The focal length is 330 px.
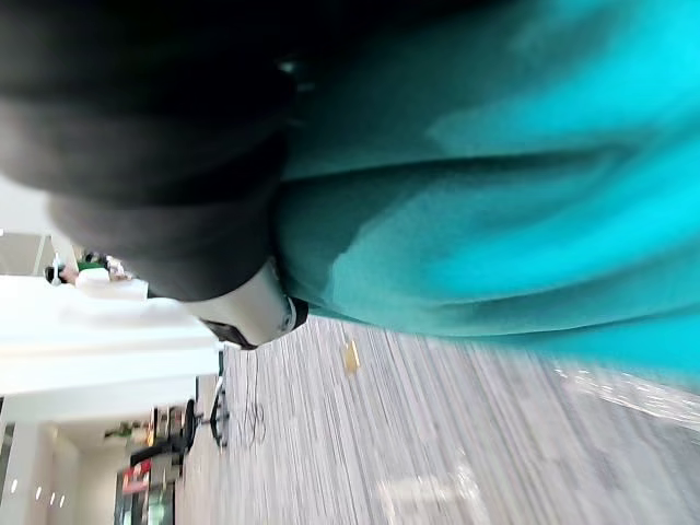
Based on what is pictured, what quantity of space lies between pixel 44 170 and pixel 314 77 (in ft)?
0.218

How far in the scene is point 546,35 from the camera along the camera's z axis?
0.061 meters

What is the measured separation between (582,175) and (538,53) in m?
0.033

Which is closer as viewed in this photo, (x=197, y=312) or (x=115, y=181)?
(x=115, y=181)

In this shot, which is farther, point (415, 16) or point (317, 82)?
point (317, 82)

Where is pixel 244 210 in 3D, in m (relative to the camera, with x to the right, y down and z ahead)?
(-0.022, -0.015, 0.077)

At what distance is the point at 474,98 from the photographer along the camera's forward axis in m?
0.082

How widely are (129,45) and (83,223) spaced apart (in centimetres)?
4.6

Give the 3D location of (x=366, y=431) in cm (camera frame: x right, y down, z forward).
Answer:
(10.0, 59.9, 126.6)

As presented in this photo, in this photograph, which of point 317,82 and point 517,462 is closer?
point 317,82

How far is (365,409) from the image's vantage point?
1294 millimetres

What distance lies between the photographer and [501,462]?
2.618 feet

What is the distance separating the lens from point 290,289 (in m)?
0.108

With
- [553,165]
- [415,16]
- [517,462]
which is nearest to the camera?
[415,16]

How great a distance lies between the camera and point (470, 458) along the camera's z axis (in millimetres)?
869

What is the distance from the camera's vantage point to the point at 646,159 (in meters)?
0.079

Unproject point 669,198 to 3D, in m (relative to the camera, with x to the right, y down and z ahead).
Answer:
(0.079, -0.019, 0.078)

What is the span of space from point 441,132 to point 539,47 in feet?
0.084

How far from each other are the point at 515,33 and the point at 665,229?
0.064 metres

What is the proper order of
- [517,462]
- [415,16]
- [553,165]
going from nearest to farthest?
1. [415,16]
2. [553,165]
3. [517,462]

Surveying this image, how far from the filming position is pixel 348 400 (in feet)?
4.645

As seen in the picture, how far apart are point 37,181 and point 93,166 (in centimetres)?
1.5

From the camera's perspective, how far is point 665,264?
0.088 m
